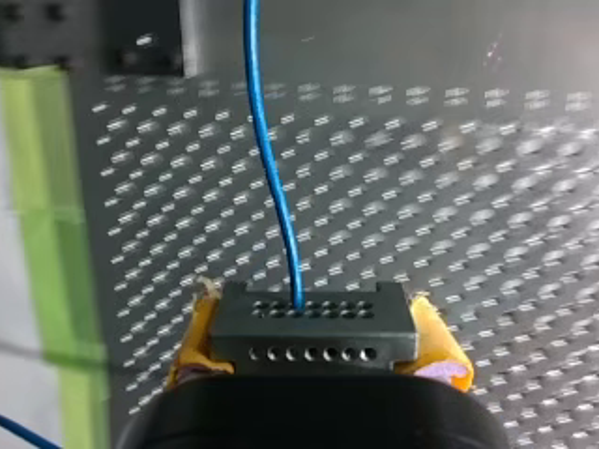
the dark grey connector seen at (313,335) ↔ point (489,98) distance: 228 millimetres.
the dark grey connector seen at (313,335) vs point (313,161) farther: Point (313,161).
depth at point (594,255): 306 millimetres.
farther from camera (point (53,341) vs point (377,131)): Point (53,341).
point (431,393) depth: 79 millimetres.
